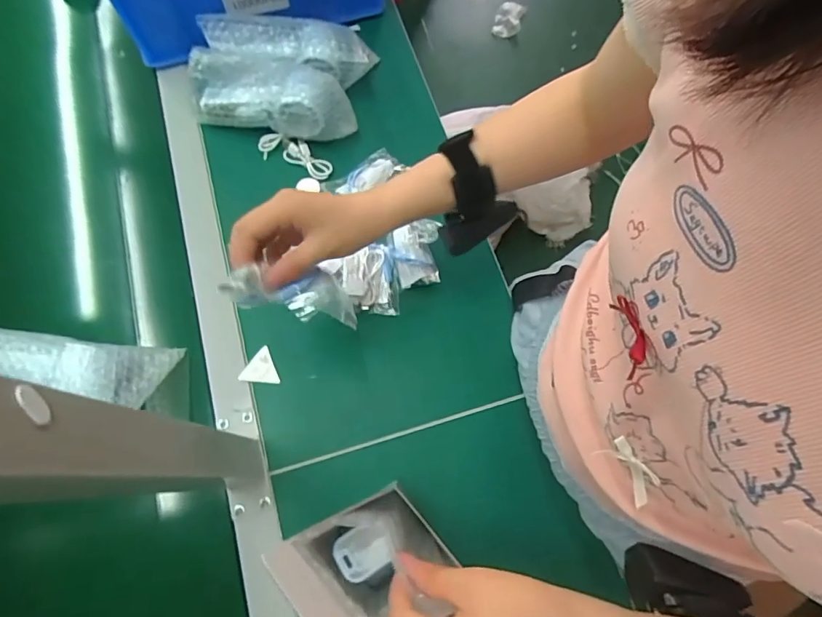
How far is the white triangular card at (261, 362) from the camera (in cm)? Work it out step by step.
Opposite edges: (238, 377), (279, 378)
Real size ≈ 4.4 cm
Size in the image = sqrt((279 - 238)^2 + (378 - 377)^2) = 41 px
Focal length ≈ 480 px
Distance from the camera = focal length * real size / size in the image = 480 * 4.4 / 41 = 51.5 cm
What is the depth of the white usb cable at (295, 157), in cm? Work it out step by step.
Opposite edges: (258, 141), (333, 169)
Real size ≈ 9.8 cm
Size in the image = sqrt((333 - 258)^2 + (169 - 141)^2) = 80 px
Distance from the camera = focal length * real size / size in the image = 480 * 9.8 / 80 = 58.8 cm
